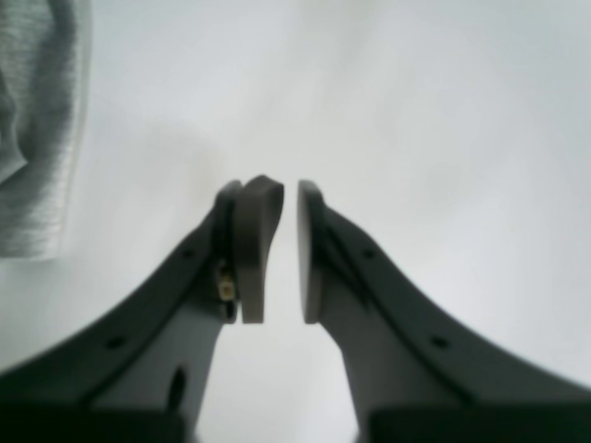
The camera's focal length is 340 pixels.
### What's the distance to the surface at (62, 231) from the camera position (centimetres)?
Estimated at 20.4 cm.

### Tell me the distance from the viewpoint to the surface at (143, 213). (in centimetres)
About 21.2 cm.

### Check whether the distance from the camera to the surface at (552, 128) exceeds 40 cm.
No

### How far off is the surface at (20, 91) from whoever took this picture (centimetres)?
Roughly 19.3 cm from the viewpoint.

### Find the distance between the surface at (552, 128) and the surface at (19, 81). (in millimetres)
roughly 357 mm

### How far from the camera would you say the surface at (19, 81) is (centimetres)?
19.3 cm or so.

